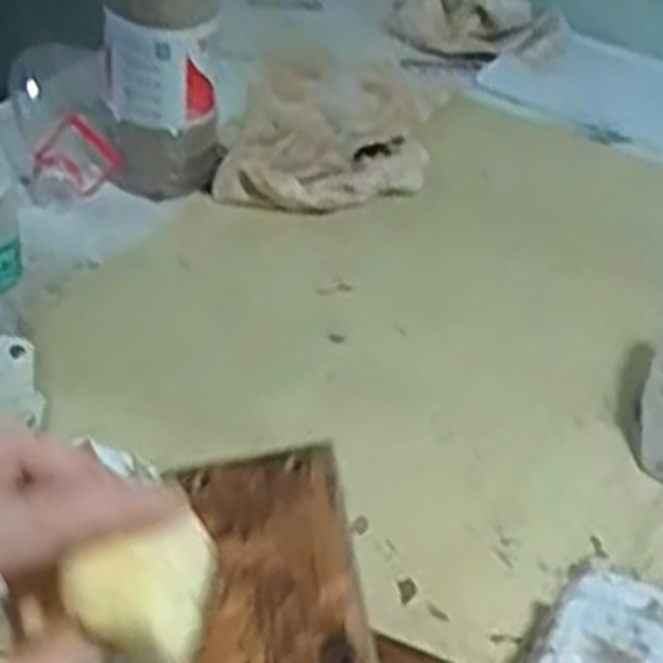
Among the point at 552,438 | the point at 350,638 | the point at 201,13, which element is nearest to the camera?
the point at 350,638

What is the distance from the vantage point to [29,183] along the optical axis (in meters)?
1.031

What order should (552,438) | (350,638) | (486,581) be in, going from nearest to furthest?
1. (350,638)
2. (486,581)
3. (552,438)

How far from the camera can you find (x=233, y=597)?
41.1cm

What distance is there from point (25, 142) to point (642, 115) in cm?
57.8

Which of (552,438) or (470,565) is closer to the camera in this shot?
(470,565)

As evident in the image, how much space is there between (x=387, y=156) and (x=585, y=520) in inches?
15.53

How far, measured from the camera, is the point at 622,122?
4.128 feet

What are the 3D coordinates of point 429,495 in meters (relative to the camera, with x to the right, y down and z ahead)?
(0.059, 0.100, 0.809)

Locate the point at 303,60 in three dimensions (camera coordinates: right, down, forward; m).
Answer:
(-0.025, -0.241, 1.230)

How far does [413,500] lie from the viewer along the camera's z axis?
0.805m

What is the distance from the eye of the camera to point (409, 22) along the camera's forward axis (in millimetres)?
1321

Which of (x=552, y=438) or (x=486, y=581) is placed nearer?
(x=486, y=581)

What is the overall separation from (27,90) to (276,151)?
198 millimetres

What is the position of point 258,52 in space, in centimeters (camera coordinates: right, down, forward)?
(-6.4, -24.4, 121.4)

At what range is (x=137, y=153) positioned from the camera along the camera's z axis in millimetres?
1048

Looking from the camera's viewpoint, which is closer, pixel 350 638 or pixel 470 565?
pixel 350 638

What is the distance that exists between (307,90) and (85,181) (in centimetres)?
22.0

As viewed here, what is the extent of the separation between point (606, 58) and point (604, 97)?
0.082m

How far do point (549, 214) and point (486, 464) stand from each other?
0.291m

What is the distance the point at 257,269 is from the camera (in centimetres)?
96.3

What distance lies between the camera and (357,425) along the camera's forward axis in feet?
2.778

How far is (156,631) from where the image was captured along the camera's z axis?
15.50 inches
